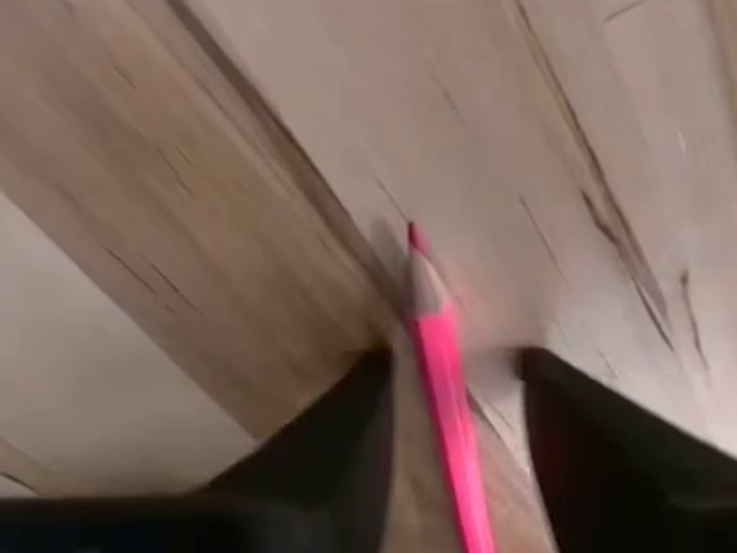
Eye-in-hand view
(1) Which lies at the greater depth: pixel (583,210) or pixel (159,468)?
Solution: pixel (159,468)
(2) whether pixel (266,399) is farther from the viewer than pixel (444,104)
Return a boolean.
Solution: true
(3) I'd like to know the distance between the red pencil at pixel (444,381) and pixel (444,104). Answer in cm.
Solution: 4.4
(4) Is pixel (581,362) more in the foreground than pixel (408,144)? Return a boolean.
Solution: false
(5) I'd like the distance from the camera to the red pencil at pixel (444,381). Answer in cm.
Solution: 9.6
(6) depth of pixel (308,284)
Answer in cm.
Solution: 9.4
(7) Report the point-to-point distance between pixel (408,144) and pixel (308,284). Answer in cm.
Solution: 2.8
